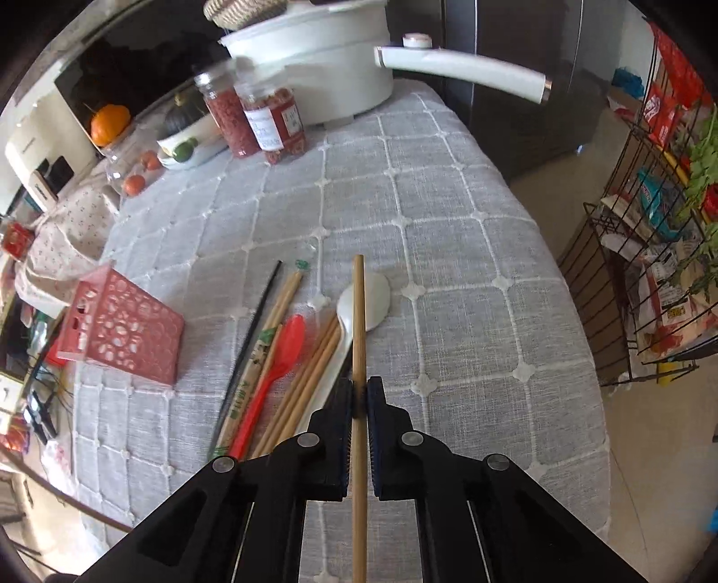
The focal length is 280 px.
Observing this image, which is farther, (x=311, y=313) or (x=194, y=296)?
(x=194, y=296)

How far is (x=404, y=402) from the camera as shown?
17.1 cm

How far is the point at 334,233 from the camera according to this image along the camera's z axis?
234mm

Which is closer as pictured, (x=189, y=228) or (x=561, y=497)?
(x=561, y=497)

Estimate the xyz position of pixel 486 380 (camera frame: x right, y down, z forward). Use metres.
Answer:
(0.083, 0.043, 0.167)

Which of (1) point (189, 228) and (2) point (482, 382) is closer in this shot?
(2) point (482, 382)

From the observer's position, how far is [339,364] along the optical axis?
0.614 ft

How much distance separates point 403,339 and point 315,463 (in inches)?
5.05

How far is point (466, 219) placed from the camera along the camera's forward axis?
220mm

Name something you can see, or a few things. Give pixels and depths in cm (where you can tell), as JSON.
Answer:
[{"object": "pink perforated basket", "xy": [120, 332]}, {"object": "white spoon", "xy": [373, 301], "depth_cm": 19.9}, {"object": "red spoon", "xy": [282, 350], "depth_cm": 19.0}, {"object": "grey checked tablecloth", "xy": [449, 233], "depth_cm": 21.7}]

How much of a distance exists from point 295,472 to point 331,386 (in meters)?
0.118

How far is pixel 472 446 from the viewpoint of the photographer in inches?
5.93

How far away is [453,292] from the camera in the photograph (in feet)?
0.643

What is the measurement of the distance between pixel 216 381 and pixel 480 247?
24.0cm

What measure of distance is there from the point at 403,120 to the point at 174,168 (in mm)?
361

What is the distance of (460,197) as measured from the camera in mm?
231

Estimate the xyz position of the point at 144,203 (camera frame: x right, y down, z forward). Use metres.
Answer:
(-0.359, -0.186, 0.326)

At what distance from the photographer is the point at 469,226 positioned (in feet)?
0.709
